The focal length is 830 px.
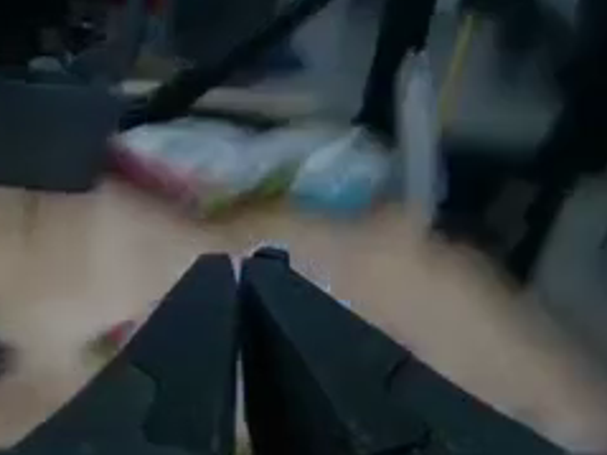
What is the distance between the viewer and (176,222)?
603 millimetres

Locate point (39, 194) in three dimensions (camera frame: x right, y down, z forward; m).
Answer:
(-0.195, -0.024, 0.585)

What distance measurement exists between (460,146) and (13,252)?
523 millimetres

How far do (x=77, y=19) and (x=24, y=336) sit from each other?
0.839ft

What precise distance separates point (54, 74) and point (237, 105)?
276mm

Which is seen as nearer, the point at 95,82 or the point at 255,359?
the point at 255,359

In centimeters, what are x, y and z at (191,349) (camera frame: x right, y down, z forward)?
(-1.1, 1.1, 7.6)

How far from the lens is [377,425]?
0.066 m

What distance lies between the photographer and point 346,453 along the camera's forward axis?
6.5 centimetres

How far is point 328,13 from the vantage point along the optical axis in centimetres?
76.3

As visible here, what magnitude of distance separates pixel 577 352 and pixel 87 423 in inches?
21.57

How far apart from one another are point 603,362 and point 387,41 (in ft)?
1.217

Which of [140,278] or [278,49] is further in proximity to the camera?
[278,49]

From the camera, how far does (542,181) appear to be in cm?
91.9

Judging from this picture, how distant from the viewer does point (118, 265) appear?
0.519 meters

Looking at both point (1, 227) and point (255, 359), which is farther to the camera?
point (1, 227)

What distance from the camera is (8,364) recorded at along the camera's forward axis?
39.3 centimetres

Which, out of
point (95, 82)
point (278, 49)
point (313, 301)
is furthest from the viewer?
point (278, 49)

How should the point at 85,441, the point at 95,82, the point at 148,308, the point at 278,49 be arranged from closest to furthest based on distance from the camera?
the point at 85,441
the point at 148,308
the point at 95,82
the point at 278,49

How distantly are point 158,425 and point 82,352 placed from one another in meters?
0.381

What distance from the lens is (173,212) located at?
2.020 feet

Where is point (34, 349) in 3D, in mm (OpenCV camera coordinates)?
(-140, 63, 416)

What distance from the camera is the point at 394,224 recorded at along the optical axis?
70.5 centimetres
